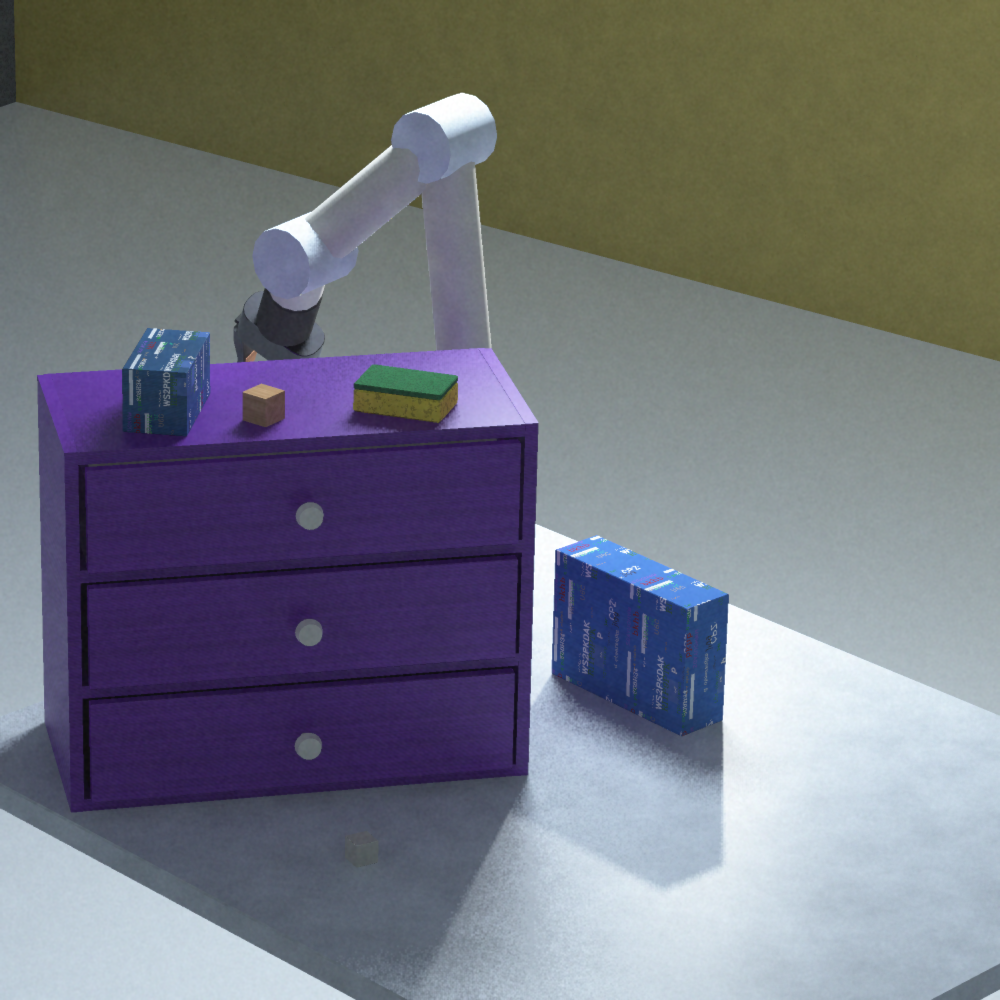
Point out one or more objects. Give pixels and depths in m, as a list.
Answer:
- box (166, 382): 4.095 m
- sponge (405, 393): 4.161 m

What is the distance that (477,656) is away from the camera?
167.04 inches

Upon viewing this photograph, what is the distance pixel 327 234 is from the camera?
4.49m

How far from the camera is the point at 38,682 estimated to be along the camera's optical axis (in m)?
6.44

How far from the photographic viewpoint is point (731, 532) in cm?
705.1

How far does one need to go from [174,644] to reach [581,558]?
1.724 feet

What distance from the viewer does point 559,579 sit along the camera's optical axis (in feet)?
14.77

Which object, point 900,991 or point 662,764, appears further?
point 662,764

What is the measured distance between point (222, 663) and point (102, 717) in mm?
132

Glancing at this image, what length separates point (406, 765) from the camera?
4.27 meters

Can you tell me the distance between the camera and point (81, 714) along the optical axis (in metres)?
4.18

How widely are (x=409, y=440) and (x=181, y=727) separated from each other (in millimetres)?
375

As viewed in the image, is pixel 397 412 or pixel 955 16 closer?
pixel 397 412

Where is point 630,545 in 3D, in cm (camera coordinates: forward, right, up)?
(699.0, 22.0, -7.7)

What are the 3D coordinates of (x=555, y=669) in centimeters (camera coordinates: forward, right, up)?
(454.5, 6.1, -18.6)

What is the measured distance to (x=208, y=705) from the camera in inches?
165.17

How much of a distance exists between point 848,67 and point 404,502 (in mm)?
3851

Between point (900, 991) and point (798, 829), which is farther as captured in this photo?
point (798, 829)
